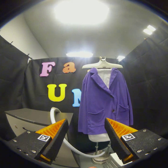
Q: Next: the spot at pixel (110, 68) or the dark cabinet @ (37, 116), which is closer to the camera? Tell me briefly.
A: The dark cabinet @ (37, 116).
Q: how far away is the spot at pixel (103, 67) from the camera in this shot
Answer in a sentence.
A: I'd say 64.6 centimetres.
Q: If I'm looking through this camera, how far away is the white shirt @ (105, 76)? Answer in a sentence.
A: It's roughly 60.2 centimetres from the lens.
Q: What's the z-distance of the purple jacket @ (103, 102) from the camera? Tell me briefly.
A: Maybe 52.1 centimetres.
